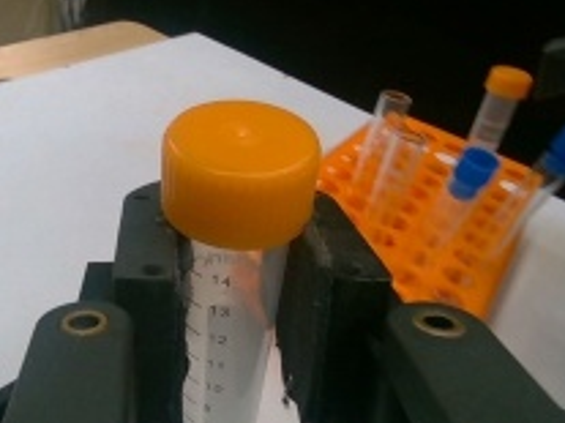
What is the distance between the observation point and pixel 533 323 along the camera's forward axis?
0.405m

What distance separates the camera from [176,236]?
3.39 inches

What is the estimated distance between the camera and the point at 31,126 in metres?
0.428

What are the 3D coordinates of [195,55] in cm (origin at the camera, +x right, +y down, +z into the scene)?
(-9.3, -16.3, 62.0)

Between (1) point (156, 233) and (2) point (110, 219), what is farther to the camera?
(2) point (110, 219)

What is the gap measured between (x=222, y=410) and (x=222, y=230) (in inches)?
1.35

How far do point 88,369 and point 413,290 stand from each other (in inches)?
10.57

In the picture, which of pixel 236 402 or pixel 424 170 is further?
pixel 424 170

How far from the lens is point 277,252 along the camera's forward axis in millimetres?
89

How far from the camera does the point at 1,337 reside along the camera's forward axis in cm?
26.8

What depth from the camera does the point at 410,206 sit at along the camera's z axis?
0.386 metres

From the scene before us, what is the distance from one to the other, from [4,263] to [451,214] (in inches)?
9.07

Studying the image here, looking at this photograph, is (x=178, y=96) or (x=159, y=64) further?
(x=159, y=64)

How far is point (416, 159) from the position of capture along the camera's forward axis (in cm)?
30.4

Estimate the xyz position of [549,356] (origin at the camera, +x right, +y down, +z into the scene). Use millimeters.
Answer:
(153, 86, 383)

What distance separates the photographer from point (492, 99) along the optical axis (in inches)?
14.36

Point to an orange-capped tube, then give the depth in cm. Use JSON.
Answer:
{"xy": [230, 307], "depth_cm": 9.0}

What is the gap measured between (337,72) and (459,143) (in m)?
0.836
